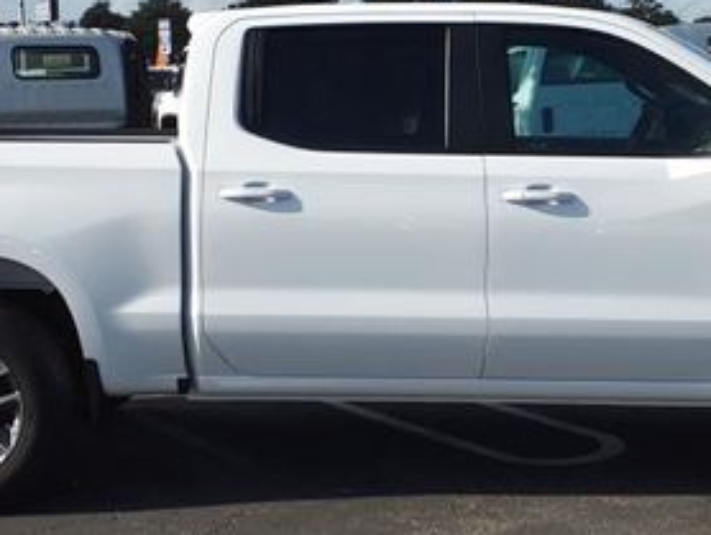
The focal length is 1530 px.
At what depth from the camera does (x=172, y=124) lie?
282 inches

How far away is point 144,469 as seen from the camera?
6.60m

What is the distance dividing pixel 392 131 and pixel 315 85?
347 millimetres

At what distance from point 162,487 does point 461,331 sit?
151cm

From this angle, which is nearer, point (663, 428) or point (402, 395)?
point (402, 395)

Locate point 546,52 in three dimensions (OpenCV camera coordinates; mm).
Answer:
(723, -815, 5773)

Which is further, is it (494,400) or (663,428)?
(663,428)

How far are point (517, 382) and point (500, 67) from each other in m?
1.18

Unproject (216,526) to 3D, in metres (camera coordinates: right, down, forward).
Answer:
(-0.52, 0.96, 5.79)

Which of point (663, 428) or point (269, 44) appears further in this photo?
point (663, 428)

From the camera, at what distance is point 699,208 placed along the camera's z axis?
5535 mm

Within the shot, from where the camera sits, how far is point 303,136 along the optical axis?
5.73 metres

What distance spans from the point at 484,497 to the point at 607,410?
156cm

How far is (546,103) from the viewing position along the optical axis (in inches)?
225

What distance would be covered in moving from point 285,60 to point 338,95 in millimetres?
250

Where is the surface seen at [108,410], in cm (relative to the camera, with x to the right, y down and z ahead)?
(-113, 66, 712)

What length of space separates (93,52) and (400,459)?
36.0 feet

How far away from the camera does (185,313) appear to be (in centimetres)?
574

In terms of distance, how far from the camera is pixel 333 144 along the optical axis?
571 centimetres

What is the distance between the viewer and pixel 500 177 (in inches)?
220

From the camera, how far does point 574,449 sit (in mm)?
6725
